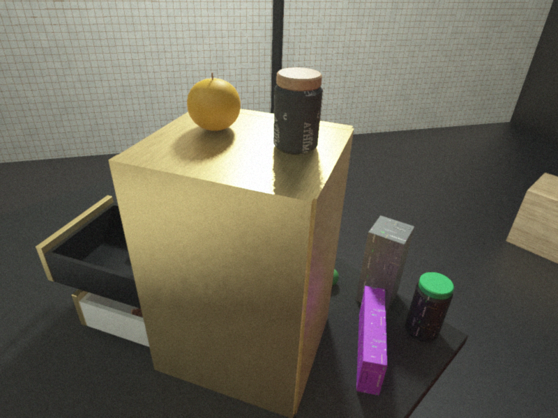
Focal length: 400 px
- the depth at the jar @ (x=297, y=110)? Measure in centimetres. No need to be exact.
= 50
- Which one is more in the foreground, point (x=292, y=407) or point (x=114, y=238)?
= point (x=292, y=407)
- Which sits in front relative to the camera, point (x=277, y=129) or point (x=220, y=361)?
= point (x=277, y=129)
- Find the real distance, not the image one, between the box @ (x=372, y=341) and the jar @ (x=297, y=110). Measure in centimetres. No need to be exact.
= 43
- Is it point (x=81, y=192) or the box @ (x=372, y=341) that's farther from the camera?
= point (x=81, y=192)
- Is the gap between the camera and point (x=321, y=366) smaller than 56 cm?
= No.
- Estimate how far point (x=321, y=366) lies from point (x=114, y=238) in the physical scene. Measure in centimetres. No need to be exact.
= 50
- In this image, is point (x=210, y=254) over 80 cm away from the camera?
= No.
